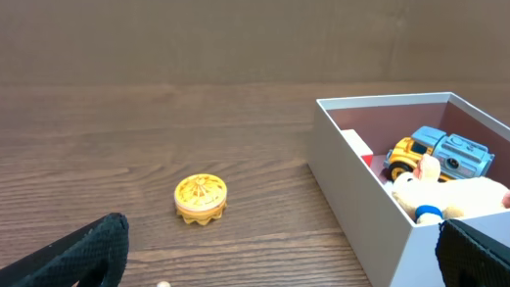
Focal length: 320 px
[request] Going straight to the yellow round toy from the blue-and-yellow toy truck, does the wrist move toward the image's left or right side?
[reply] left
[request] Suppose someone at the camera is told the yellow round toy is leftward of the blue-and-yellow toy truck. Were they told the truth?
[reply] yes
